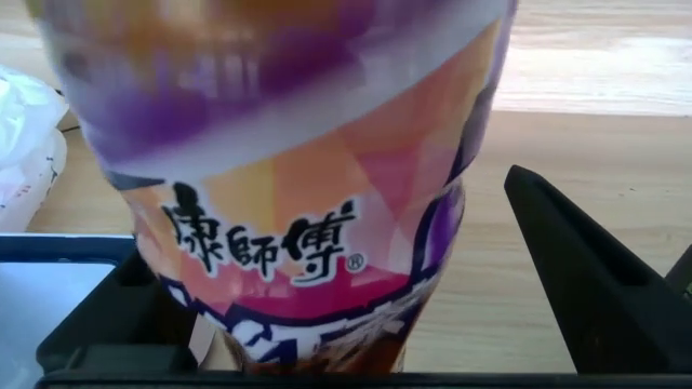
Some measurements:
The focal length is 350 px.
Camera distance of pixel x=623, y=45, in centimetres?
38.0
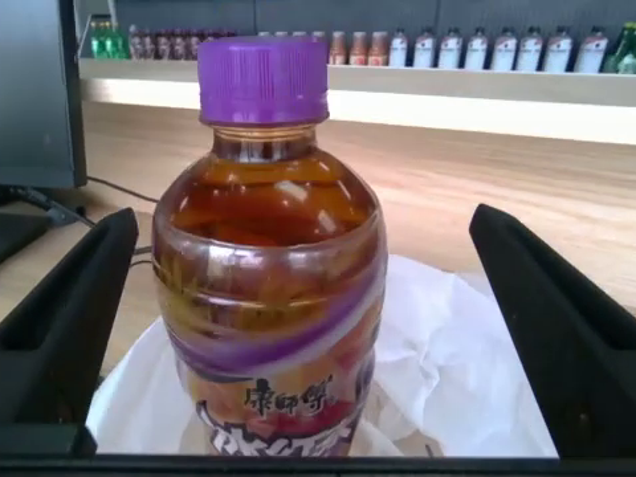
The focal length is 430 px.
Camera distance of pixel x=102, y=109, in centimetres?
46.1
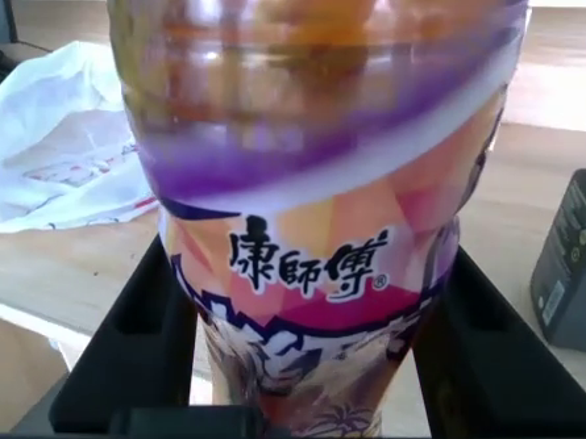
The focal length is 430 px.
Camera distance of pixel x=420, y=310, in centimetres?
8.6
